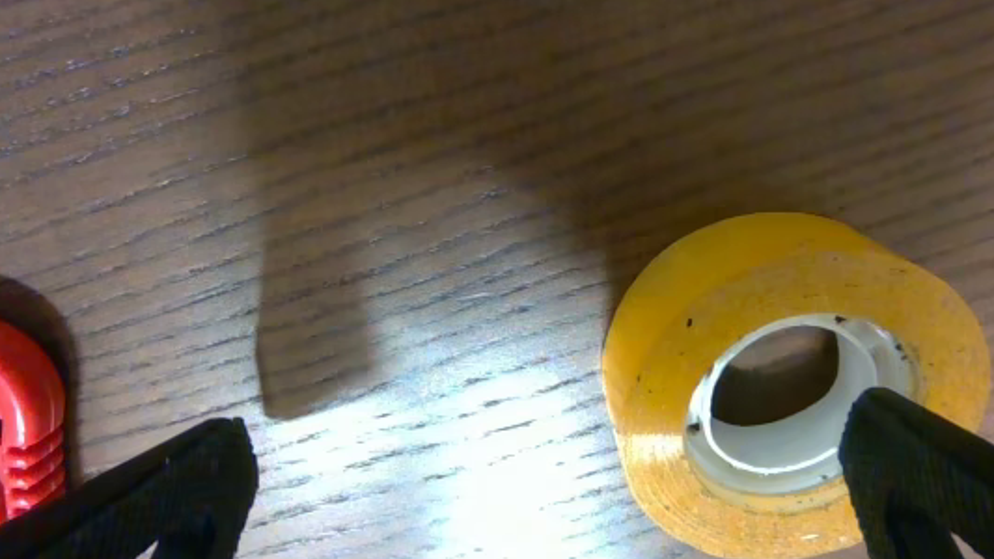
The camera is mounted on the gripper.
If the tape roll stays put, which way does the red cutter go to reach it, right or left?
right
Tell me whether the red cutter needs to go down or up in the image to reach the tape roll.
down
